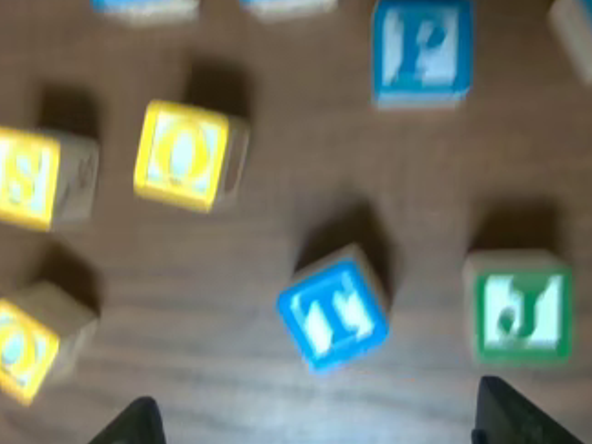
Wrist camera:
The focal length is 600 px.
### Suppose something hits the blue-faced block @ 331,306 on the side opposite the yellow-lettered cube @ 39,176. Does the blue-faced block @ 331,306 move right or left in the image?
Left.

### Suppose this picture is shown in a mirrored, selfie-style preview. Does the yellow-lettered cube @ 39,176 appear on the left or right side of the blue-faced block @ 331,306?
Right.

